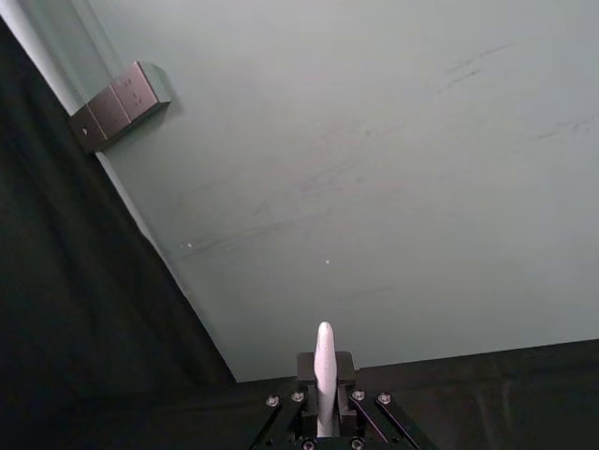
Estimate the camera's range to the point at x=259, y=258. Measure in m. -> Estimated at 0.835 m.
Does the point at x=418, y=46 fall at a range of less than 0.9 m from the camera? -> Yes
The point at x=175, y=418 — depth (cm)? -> The point at x=175, y=418 sits about 53.8 cm away.
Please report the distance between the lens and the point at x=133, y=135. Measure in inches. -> Roughly 32.7 in from the viewpoint.
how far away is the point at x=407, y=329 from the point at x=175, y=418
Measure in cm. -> Somewhere around 47.4 cm.
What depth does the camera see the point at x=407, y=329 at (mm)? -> Estimated at 769 mm.
